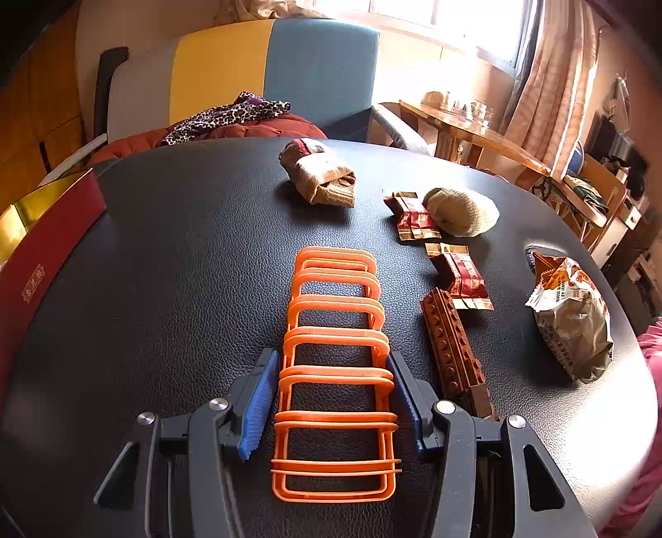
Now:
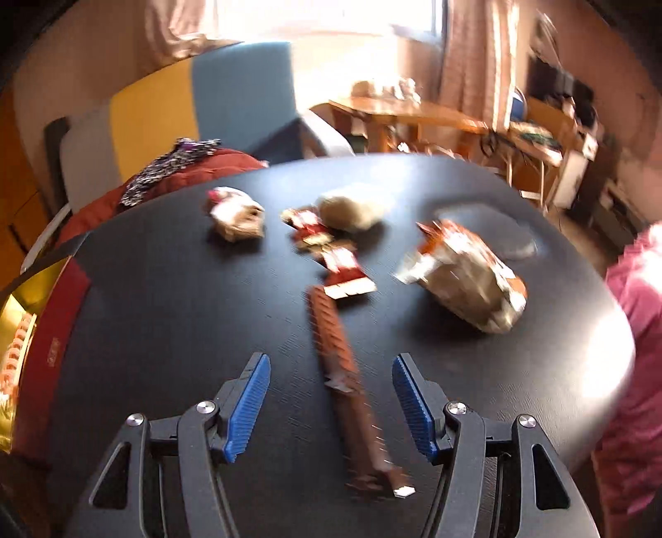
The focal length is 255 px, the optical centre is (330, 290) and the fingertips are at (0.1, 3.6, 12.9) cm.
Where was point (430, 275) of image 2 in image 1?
[559, 309]
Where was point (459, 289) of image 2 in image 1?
[579, 332]
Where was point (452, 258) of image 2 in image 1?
[579, 298]
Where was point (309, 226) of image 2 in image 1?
[417, 215]
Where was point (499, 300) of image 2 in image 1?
[602, 352]
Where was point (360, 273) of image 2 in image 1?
[482, 288]
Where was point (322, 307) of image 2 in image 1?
[451, 318]
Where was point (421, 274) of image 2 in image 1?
[552, 306]
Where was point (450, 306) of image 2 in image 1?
[556, 347]
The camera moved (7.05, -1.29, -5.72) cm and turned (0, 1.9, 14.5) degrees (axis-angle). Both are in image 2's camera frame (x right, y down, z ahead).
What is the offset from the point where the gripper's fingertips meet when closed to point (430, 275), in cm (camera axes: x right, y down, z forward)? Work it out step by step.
Same point in image 1: (559, 309)
Lens distortion: too large to triangulate
Depth by eye ≈ 17.7 cm
Right of the camera ≈ 7.4 cm
Down from the camera ≈ -1.1 cm
Offset = (right, down, depth) − fingertips = (7.4, -1.1, 17.7) − (0.1, 3.6, 12.9) = (7.3, -4.7, 4.8) cm
Between the fingers? no
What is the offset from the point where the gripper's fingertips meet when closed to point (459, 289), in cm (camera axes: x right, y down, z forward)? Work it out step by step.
Same point in image 1: (579, 332)
Lens distortion: too large to triangulate
Depth by eye ≈ 17.0 cm
Right of the camera ≈ 9.5 cm
Down from the camera ≈ -0.1 cm
Offset = (right, down, depth) − fingertips = (9.5, -0.1, 17.0) − (0.1, 3.6, 12.9) = (9.4, -3.7, 4.1) cm
Between the fingers? no
